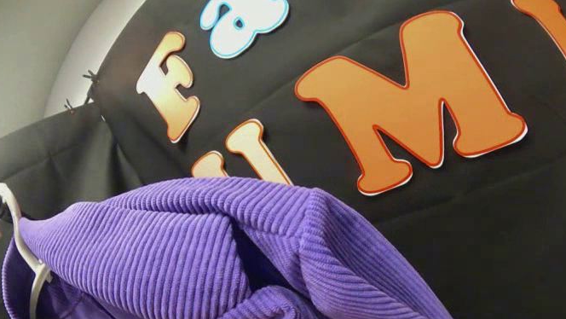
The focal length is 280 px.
Work out how far the surface at x=370, y=97 is from the camera's viewpoint. Roughly is fine. Reply in plain English. Answer: The camera is 48 cm from the surface at x=370, y=97.
Work out how far the surface at x=77, y=97 is from the camera's viewpoint. Roughly is fine. Reply in plain English. Answer: The camera is 109 cm from the surface at x=77, y=97.
Work out how far the surface at x=101, y=152 is from the camera's viewpoint. Roughly is fine. Reply in plain English. Answer: The camera is 102 cm from the surface at x=101, y=152.
Work out how far the surface at x=73, y=106 is from the camera's viewpoint. Roughly is fine. Reply in plain English. Answer: The camera is 111 cm from the surface at x=73, y=106.
Work out how far the surface at x=213, y=170 is from the camera's viewpoint. Roughly is fine. Reply in plain English. Answer: The camera is 71 cm from the surface at x=213, y=170.
Work out how far the surface at x=297, y=118 is from the camera's viewpoint. Roughly is fine. Reply in plain English. Answer: The camera is 56 cm from the surface at x=297, y=118.
